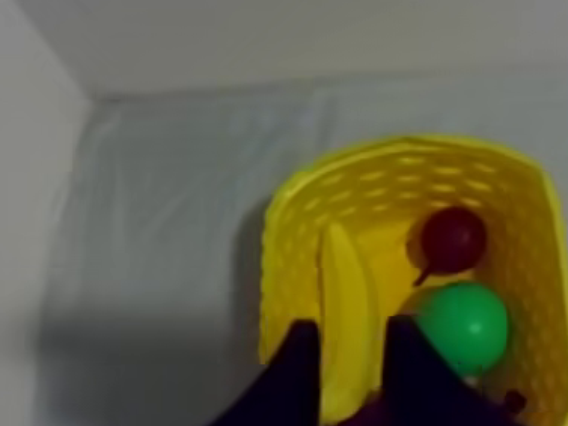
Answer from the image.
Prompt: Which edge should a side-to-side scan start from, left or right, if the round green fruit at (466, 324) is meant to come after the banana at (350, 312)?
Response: left

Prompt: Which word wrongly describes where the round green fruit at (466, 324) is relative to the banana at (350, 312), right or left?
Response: left

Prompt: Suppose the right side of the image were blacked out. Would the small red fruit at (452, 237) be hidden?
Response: yes

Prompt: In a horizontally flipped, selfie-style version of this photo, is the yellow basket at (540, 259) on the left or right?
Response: left

